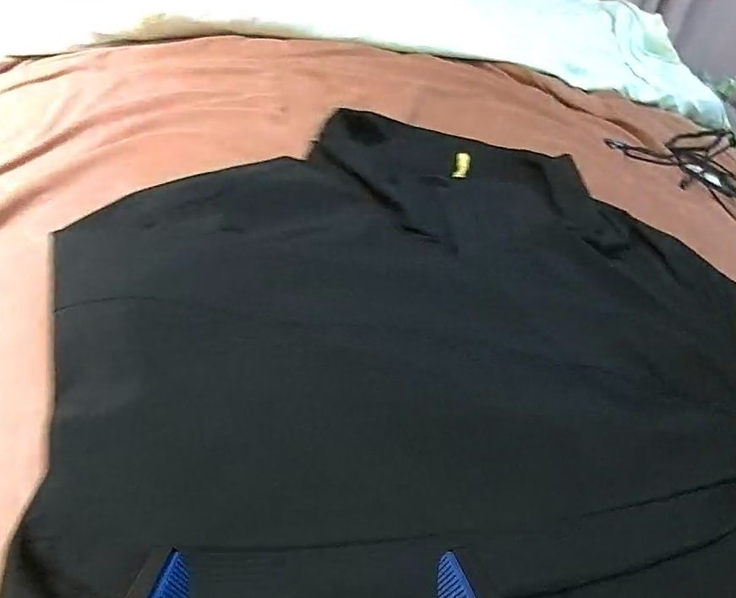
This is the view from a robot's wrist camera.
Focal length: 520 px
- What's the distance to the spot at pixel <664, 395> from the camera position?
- roughly 31.3 centimetres
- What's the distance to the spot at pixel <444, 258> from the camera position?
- roughly 35.2 centimetres
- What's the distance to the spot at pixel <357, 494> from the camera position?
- roughly 22.6 centimetres
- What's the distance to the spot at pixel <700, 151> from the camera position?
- roughly 66.1 centimetres
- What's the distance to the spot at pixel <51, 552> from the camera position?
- roughly 17.0 centimetres
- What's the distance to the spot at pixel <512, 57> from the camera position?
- roughly 66.4 centimetres
